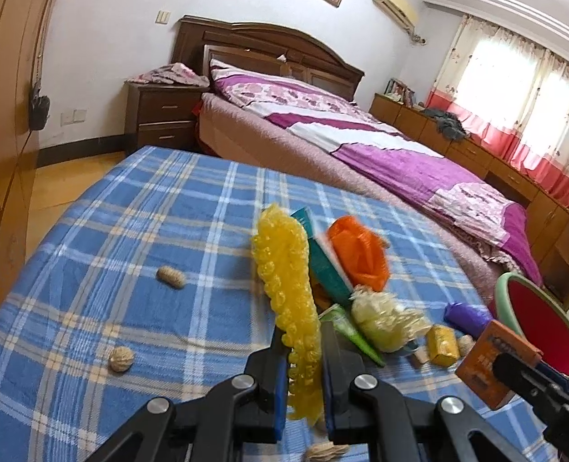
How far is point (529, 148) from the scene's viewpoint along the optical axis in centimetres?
218.6

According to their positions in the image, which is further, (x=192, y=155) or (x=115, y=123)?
(x=115, y=123)

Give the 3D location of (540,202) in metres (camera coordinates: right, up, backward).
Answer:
(2.591, 0.381, -1.954)

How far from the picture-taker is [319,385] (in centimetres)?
8.8

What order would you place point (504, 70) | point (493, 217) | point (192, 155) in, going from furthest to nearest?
point (504, 70) > point (493, 217) > point (192, 155)

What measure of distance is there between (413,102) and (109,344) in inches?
153.96

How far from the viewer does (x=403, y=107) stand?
9.859 feet

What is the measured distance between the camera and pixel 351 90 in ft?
9.11

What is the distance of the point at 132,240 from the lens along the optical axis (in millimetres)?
252

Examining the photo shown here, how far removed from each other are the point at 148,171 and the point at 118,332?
26.7 cm

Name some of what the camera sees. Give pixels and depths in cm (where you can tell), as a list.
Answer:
- blue plaid table (129, 238): 25.2 cm
- green packet (348, 330): 19.2 cm
- crumpled tissue (384, 322): 19.9 cm
- small yellow box (443, 344): 22.4 cm
- yellow foam fruit net (289, 283)

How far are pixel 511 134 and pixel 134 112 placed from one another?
359.0 centimetres

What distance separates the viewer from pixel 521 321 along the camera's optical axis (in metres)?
0.40

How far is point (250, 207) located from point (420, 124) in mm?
3259

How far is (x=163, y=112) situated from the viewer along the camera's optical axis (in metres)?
1.45

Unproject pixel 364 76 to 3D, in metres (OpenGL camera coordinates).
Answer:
(0.906, 1.879, -2.886)

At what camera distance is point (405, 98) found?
10.213 ft

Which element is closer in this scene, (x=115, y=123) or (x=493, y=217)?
(x=493, y=217)
